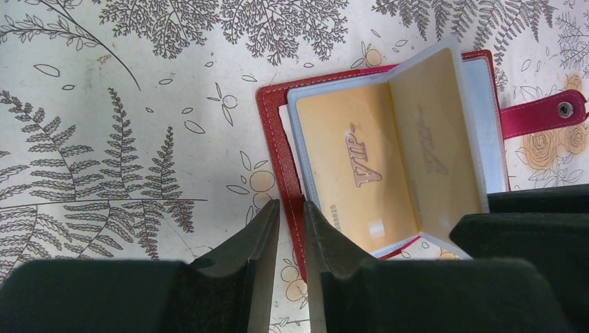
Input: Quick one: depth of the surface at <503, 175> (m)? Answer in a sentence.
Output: The z-distance from the camera to the surface at <503, 175> is 0.190 m.
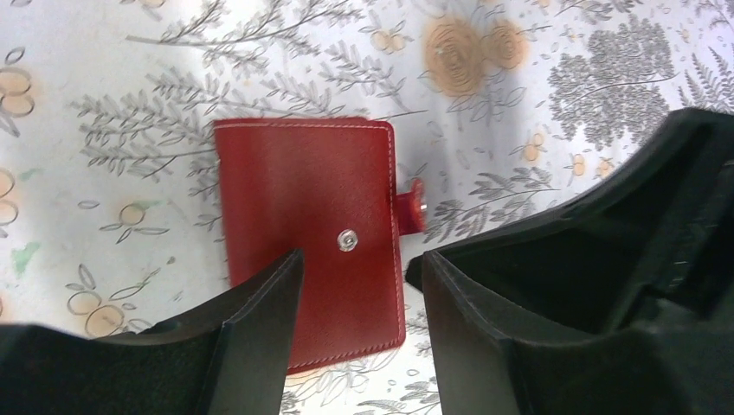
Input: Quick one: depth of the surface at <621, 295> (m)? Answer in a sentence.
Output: The z-distance from the camera to the surface at <621, 295> is 0.109 m.
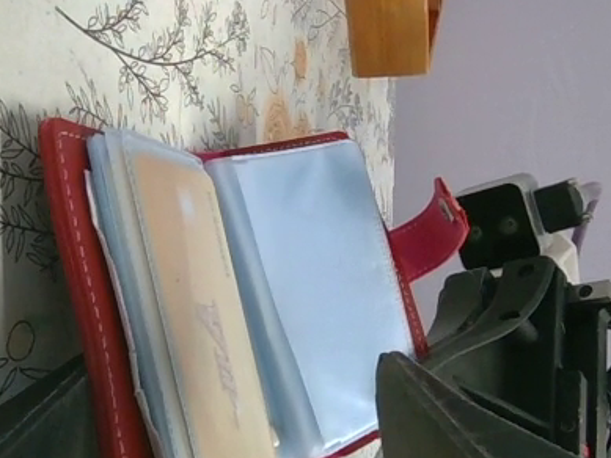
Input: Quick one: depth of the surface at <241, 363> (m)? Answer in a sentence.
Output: The z-distance from the camera to the surface at <241, 363> is 0.174 m.
